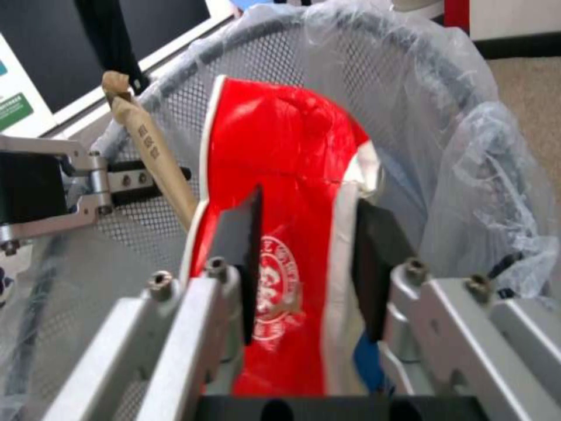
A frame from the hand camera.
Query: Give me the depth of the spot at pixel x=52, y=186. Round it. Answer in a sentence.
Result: The spot at pixel x=52, y=186 is at a depth of 14 cm.
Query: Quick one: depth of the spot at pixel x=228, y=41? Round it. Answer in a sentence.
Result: Seen from the camera, the spot at pixel x=228, y=41 lies at a depth of 19 cm.
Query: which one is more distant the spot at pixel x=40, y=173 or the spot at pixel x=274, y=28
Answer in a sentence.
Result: Comparing the spot at pixel x=274, y=28 and the spot at pixel x=40, y=173, the more distant object is the spot at pixel x=274, y=28.
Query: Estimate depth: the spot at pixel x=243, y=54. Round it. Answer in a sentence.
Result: The z-distance from the camera to the spot at pixel x=243, y=54 is 19 cm.
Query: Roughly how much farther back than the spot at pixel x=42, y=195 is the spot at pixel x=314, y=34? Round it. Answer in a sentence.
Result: Measured from the camera, the spot at pixel x=314, y=34 sits behind the spot at pixel x=42, y=195 by 4 cm.
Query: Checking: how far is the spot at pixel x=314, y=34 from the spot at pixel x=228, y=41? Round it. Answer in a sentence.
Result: As the crow flies, the spot at pixel x=314, y=34 to the spot at pixel x=228, y=41 is 6 cm.
